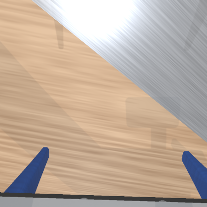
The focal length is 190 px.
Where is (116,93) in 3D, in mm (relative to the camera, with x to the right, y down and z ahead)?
(13, -9, 182)

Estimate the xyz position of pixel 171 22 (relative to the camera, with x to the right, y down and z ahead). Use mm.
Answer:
(55, -66, 158)

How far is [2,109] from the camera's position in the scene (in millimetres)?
187

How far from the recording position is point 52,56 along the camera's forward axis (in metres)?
0.168

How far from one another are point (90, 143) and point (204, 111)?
0.393 ft

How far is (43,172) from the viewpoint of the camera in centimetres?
21.9

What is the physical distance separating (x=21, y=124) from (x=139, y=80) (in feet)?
0.420

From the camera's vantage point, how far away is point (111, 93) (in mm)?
182

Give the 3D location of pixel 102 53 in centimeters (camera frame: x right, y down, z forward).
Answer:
(-0.1, -4.4, 16.6)

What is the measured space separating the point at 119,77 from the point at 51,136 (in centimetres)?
9.6

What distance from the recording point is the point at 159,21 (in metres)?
0.157

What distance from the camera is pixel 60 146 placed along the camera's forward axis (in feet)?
0.672

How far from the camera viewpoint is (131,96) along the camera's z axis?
0.602ft

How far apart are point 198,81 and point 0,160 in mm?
226

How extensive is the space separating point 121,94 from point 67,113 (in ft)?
0.188

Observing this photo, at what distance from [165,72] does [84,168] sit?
0.451 feet

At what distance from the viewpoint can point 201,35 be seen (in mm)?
162

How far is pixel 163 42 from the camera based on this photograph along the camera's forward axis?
0.164 m
